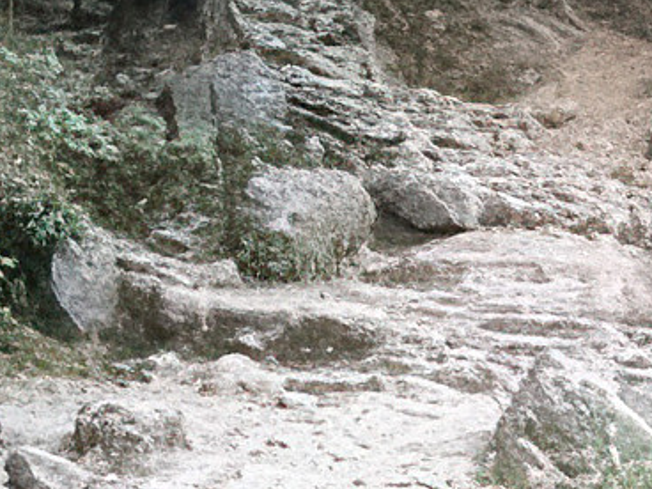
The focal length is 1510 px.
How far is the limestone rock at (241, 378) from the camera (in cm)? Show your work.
Edges: (201, 375), (282, 389)
True size ≈ 37.7 cm
Size in pixels = √((282 - 201)² + (389 - 375)²) = 82 px
Distance from the camera = focal length × true size / size in pixels = 1510 × 37.7 / 82 = 694.2 cm
